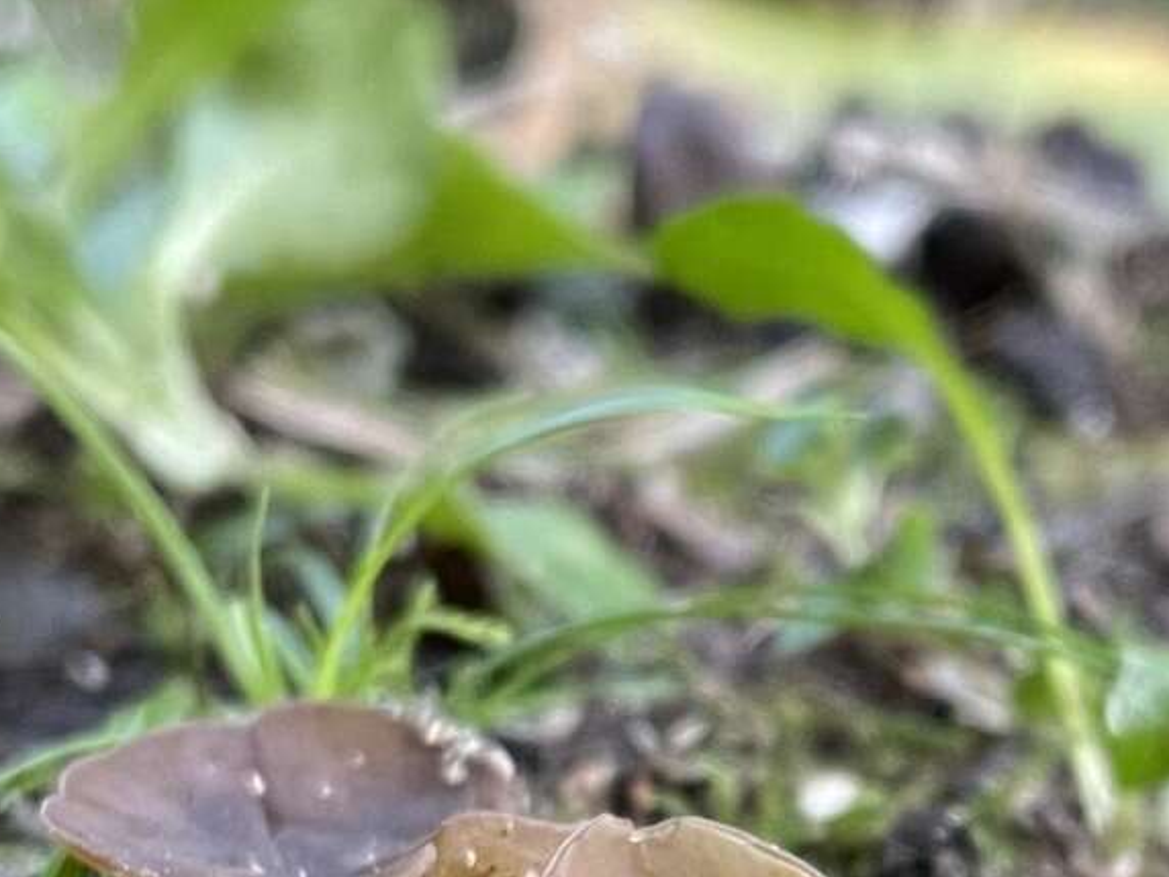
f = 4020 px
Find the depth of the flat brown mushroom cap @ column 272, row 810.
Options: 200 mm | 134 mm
134 mm
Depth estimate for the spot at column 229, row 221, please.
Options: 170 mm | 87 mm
170 mm
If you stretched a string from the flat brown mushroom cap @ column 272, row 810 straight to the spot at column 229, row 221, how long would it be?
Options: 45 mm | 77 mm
45 mm
